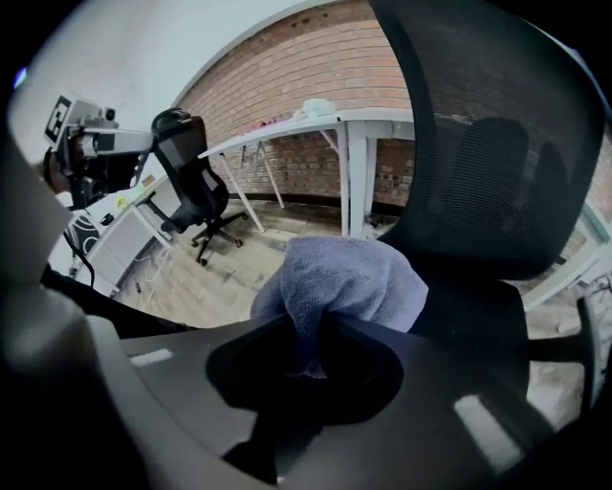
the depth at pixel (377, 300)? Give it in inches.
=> About 3.6 in
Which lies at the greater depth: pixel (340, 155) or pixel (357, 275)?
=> Pixel (340, 155)
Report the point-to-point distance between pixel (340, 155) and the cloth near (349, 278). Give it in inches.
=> About 21.0 in
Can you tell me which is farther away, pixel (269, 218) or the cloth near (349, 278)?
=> Pixel (269, 218)
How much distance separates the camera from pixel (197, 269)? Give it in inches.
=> About 43.4 in
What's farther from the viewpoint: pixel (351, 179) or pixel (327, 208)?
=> Pixel (327, 208)
